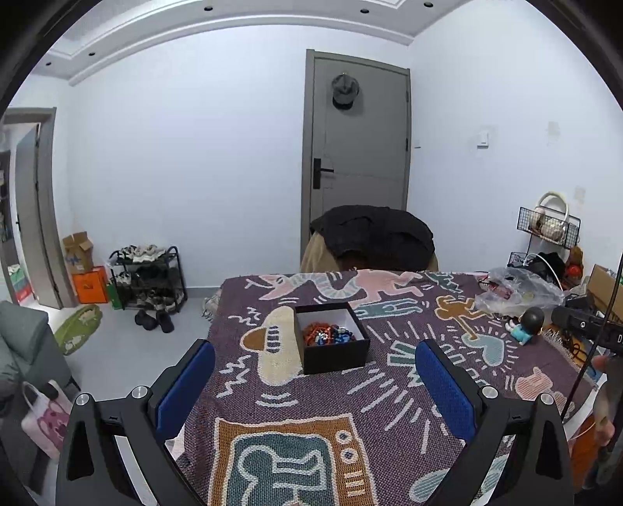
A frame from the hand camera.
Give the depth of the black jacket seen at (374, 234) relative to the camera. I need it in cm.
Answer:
About 86.8 cm from the camera.
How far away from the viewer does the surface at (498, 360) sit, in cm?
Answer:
Estimated at 34.4 cm.
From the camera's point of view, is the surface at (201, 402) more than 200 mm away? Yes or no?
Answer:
Yes
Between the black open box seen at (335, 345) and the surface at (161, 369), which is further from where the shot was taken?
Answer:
The surface at (161, 369), I'd say.
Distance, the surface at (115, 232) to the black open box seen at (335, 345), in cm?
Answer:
Somewhere around 220.0 cm.
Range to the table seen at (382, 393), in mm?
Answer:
Looks like 314 mm.
